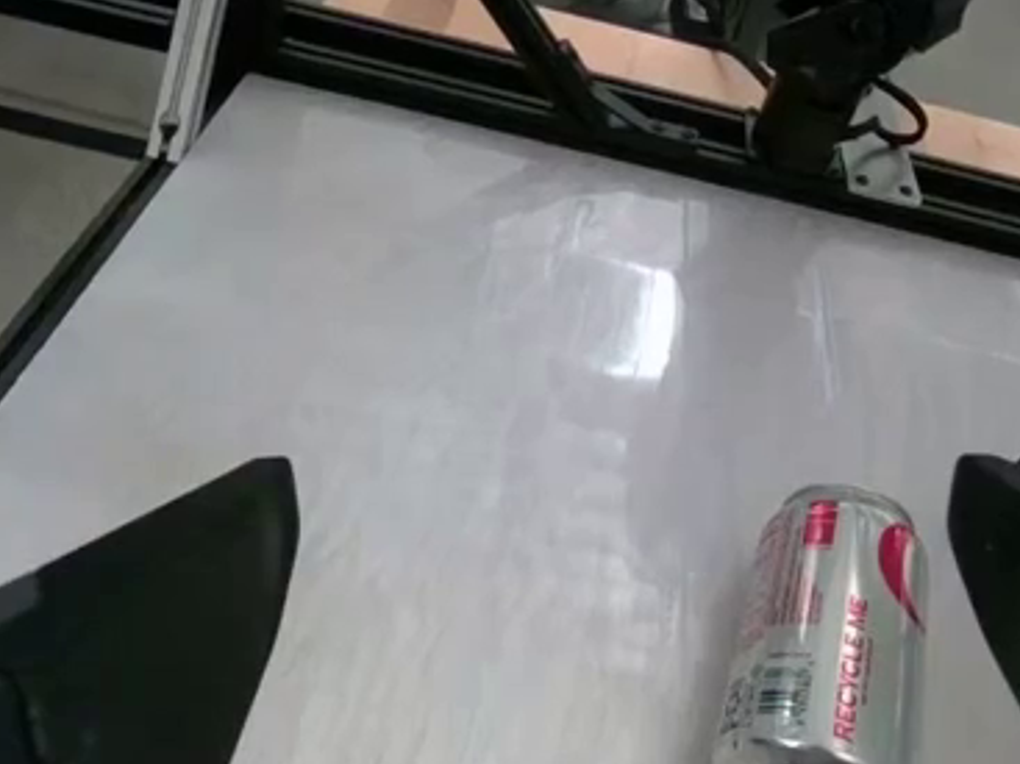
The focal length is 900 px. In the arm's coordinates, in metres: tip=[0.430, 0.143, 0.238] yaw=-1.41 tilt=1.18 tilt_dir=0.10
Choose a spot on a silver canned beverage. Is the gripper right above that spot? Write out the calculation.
Silver canned beverage: at (812, 754)
Going straight down, the gripper lands: below the picture
Error right in the picture ≈ 0.101 m
Error up in the picture ≈ 0.052 m
Picture right, in the arm's axes = (cos(yaw), sin(yaw)) = (cos(-1.41), sin(-1.41)) = (0.160, -0.987)
Picture up, in the arm's axes = (-sin(yaw), cos(yaw)) = (0.987, 0.160)
Move = error right × picture right + error up × picture up = 0.101 × (0.160, -0.987) + 0.052 × (0.987, 0.160) = (0.067, -0.091) m
Goal = tip + move = (0.430, 0.143) + (0.067, -0.091) = (0.497, 0.052) m
Distance to move = √(0.067² + (-0.091)²) = 0.113 m
Lined up (within 0.02 m)? 0.113 ≥ 0.02, so no
